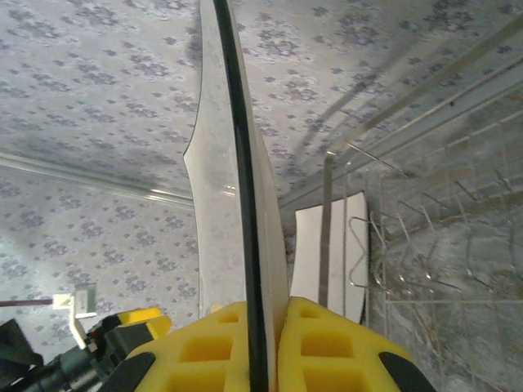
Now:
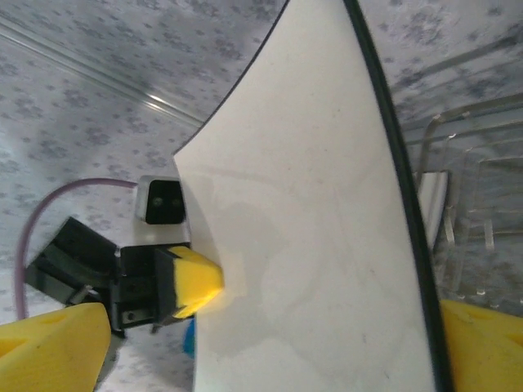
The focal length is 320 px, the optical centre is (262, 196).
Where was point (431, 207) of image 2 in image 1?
[363, 224]
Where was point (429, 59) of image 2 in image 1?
[318, 109]
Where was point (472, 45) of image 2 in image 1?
[339, 93]
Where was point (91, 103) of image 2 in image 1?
[82, 203]
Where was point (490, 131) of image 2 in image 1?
[389, 150]
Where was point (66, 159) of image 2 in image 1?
[67, 255]
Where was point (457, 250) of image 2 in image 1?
[387, 254]
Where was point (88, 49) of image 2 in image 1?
[73, 160]
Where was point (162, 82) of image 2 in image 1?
[137, 172]
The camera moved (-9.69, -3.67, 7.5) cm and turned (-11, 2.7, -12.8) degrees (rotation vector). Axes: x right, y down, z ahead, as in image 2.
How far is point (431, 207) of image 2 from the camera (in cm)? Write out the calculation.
Same point in image 1: (363, 224)
Lens distortion: small
Without the rotation = (363, 224) rotated by (11, -2.7, 12.8) degrees = (345, 183)
Parallax in x = 345 - 431 = -86 px
Pixels from centre = 345 - 262 = 83 px
Depth = (focal length · move right - pixels from centre · move ahead) / parallax = (320 · (-9.69) - 83 · 7.5) / (-86) = (-3100.8 - 622.5) / (-86) = -3723.3 / (-86) = 43.3 cm
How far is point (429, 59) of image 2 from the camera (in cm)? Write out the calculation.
Same point in image 1: (318, 109)
Lens distortion: small
Without the rotation = (318, 109) rotated by (11, -2.7, 12.8) degrees = (332, 54)
Parallax in x = 332 - 429 = -97 px
Pixels from centre = 332 - 262 = 70 px
Depth = (focal length · move right - pixels from centre · move ahead) / parallax = (320 · (-9.69) - 70 · 7.5) / (-97) = (-3100.8 - 525) / (-97) = -3625.8 / (-97) = 37.4 cm
